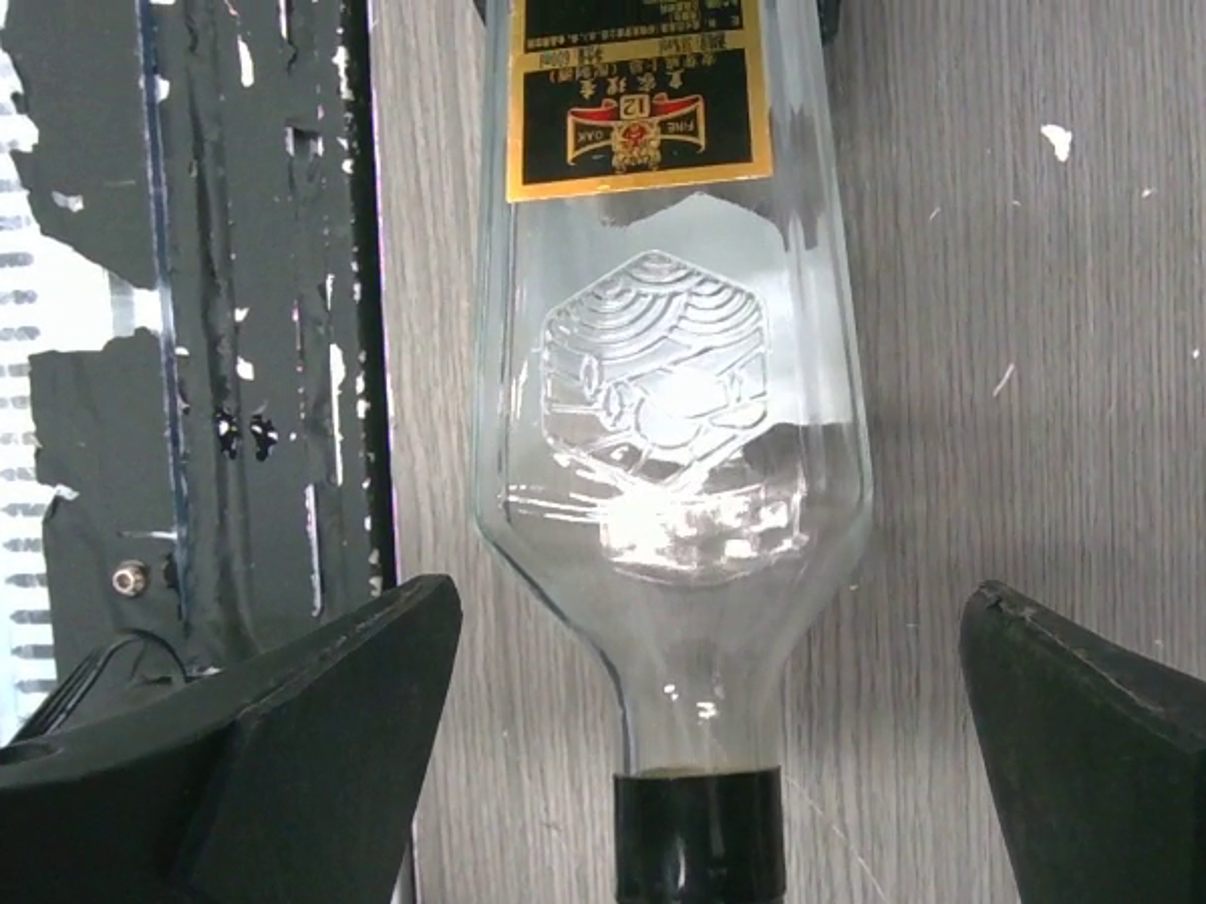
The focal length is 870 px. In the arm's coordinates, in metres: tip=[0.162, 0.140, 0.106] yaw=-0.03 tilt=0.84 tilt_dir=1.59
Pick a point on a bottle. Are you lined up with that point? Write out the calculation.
Bottle: pixel (673, 454)
Going straight down, the gripper lands at: (700, 599)
Gap right in the picture ≈ -0.003 m
Gap up in the picture ≈ 0.025 m
Picture right, in the arm's axes = (cos(yaw), sin(yaw)) = (cos(-0.03), sin(-0.03)) = (1.000, -0.030)
Picture up, in the arm's axes = (-sin(yaw), cos(yaw)) = (0.030, 1.000)
Move = gap right · picture right + gap up · picture up = -0.003 · (1.000, -0.030) + 0.025 · (0.030, 1.000) = (-0.002, 0.025) m
New position = tip + move = (0.162, 0.140) + (-0.002, 0.025) = (0.160, 0.165) m
Length of the move = √((-0.002)² + 0.025²) = 0.025 m
Lined up (within 0.02 m)? 0.025 ≥ 0.02, so no
